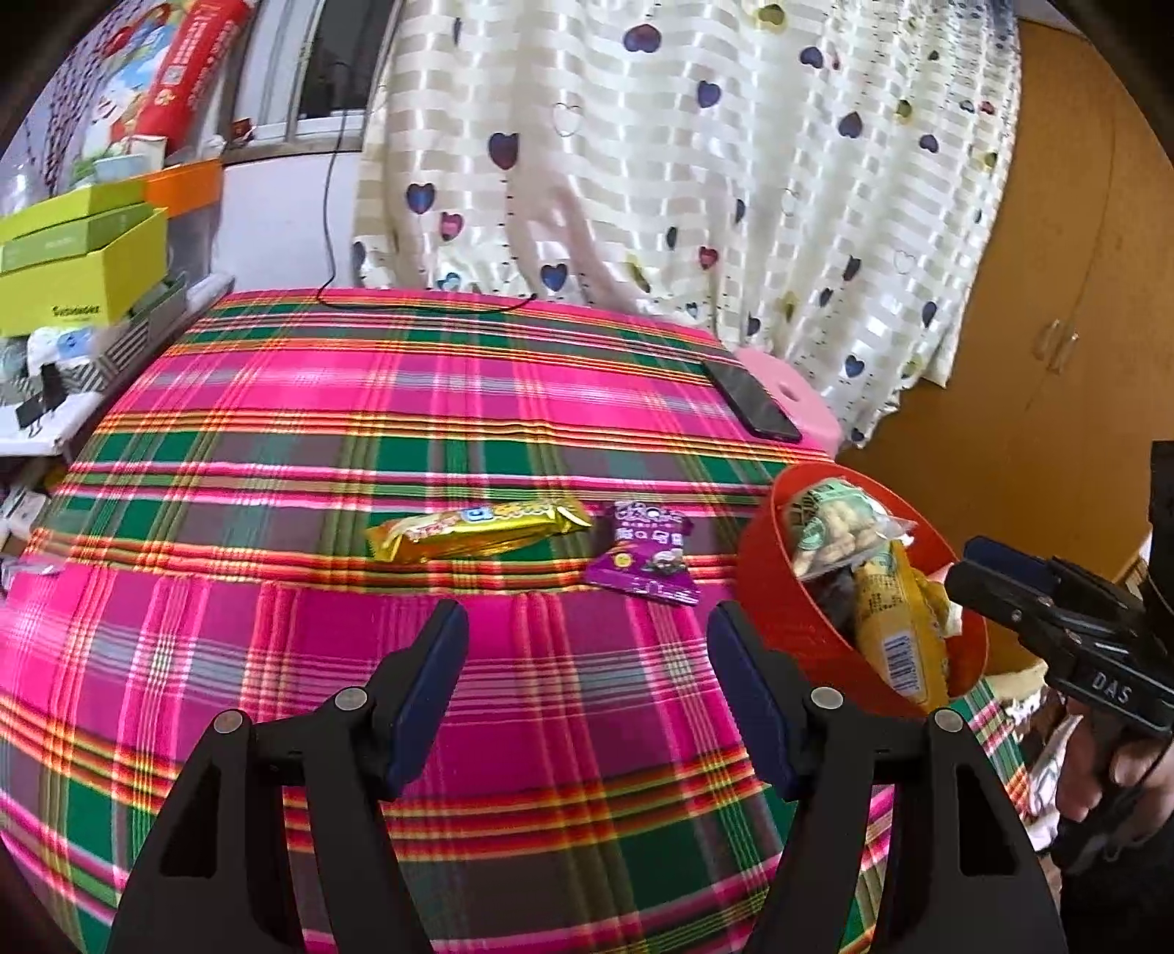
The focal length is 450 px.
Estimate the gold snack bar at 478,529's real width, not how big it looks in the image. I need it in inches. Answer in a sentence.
The true width of the gold snack bar at 478,529 is 1 inch.

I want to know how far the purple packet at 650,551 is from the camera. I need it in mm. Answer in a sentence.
The distance from the camera to the purple packet at 650,551 is 245 millimeters.

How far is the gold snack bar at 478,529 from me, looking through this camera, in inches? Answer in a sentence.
The gold snack bar at 478,529 has a depth from the camera of 9 inches.

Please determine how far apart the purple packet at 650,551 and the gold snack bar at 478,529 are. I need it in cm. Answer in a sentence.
The purple packet at 650,551 and the gold snack bar at 478,529 sit about 9 centimeters from each other.

